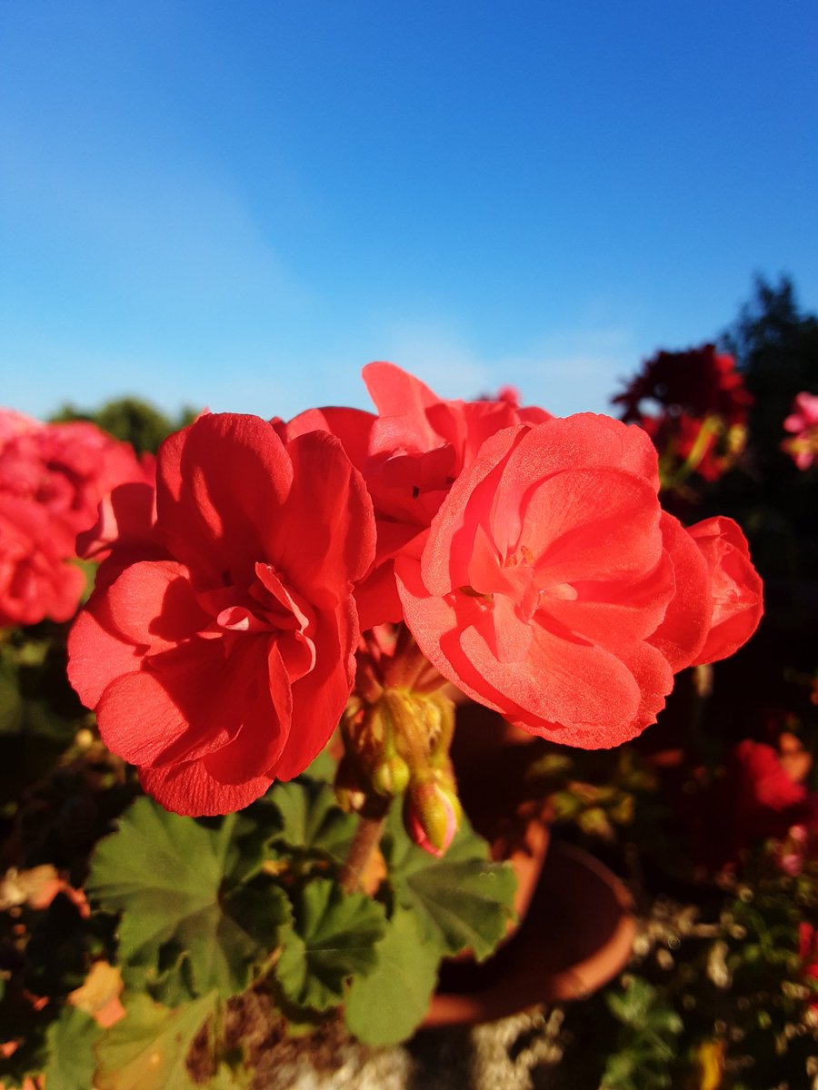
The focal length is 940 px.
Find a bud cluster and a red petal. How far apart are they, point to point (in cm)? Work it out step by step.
Bud cluster: pixel (400, 739), depth ≈ 14.8 cm
Red petal: pixel (324, 521), depth ≈ 12.4 cm
Offset across the image ≈ 3.5 cm
Depth offset = 14.8 - 12.4 = 2.4 cm
Total distance = sqrt(offset across the image^2 + depth offset^2) = sqrt(3.5^2 + 2.4^2) = 4.2 cm
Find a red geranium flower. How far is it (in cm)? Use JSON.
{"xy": [229, 614], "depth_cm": 12.9}
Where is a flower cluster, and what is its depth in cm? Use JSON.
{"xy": [392, 549], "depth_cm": 12.8}
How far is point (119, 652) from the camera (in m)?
0.14
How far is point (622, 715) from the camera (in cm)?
12.3
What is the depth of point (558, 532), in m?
0.13
